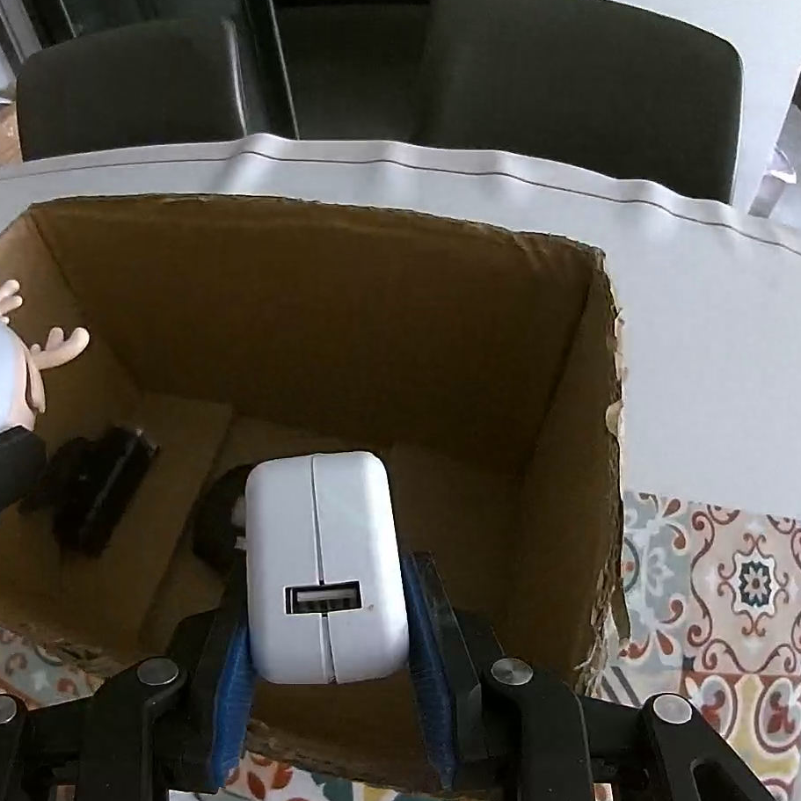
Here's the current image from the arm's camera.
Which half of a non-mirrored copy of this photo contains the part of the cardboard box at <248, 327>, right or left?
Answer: left
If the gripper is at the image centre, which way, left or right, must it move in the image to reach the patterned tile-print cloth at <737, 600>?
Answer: right
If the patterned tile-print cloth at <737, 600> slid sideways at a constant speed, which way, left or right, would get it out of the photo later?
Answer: left
